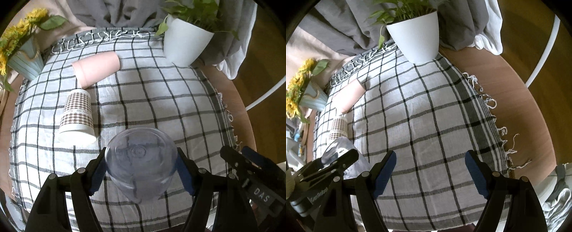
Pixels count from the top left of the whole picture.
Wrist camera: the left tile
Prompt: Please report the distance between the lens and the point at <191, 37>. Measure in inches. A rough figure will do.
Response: 8

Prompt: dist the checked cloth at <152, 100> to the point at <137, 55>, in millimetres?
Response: 172

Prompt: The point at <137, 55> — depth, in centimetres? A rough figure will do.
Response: 30

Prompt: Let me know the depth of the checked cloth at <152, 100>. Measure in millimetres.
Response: 246

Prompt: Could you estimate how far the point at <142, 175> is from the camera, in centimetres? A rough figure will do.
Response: 9

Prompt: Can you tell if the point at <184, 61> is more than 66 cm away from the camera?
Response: No

